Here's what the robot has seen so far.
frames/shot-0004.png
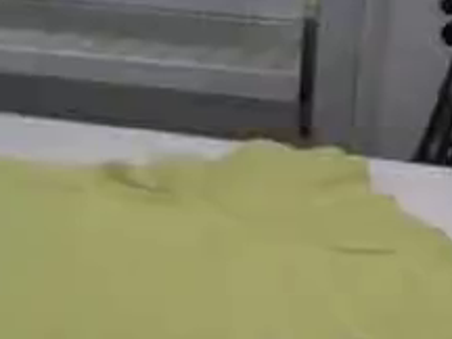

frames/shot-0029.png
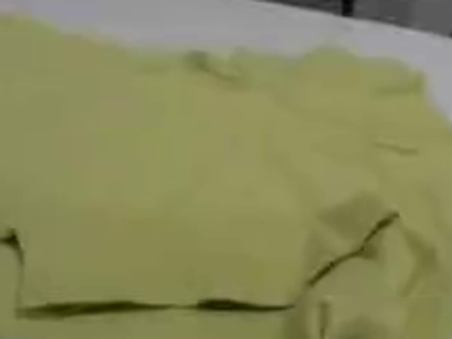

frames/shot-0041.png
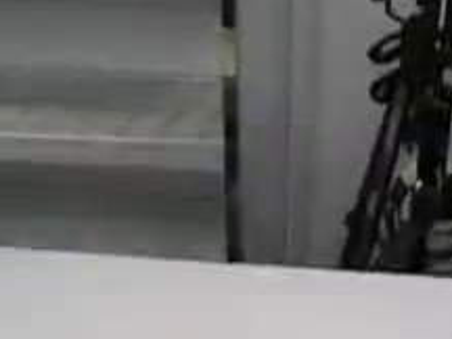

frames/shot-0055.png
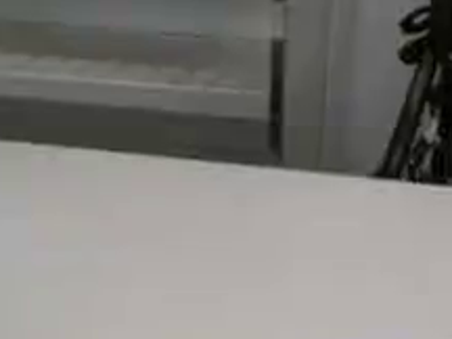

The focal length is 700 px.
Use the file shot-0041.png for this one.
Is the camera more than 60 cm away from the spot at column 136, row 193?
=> yes
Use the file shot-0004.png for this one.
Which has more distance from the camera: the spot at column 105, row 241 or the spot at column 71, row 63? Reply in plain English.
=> The spot at column 71, row 63 is deeper.
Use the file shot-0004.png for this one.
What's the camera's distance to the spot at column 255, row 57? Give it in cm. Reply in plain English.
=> 106.8 cm from the camera.
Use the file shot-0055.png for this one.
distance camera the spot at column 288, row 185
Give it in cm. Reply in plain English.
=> 58.5 cm, roughly.
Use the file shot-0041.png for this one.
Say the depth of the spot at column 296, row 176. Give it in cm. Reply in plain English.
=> I'd say 140.2 cm.
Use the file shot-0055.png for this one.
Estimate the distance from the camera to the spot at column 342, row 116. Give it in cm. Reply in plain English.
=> Somewhere near 151.3 cm.
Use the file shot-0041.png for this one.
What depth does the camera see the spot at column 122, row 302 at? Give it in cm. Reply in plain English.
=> About 43.8 cm from the camera.
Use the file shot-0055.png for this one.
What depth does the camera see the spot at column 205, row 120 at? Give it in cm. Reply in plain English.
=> Roughly 147.1 cm.
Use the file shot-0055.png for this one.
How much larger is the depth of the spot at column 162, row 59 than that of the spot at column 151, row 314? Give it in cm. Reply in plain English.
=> Approximately 87.9 cm.
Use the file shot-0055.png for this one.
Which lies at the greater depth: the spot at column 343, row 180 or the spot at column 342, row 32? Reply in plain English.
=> Farther: the spot at column 342, row 32
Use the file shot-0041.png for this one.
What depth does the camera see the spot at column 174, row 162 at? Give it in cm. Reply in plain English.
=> It's 92.6 cm away.
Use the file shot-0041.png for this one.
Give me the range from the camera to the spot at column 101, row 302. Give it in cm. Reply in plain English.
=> Close to 43.9 cm.
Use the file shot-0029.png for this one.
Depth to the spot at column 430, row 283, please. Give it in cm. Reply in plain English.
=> Its depth is about 31.5 cm.
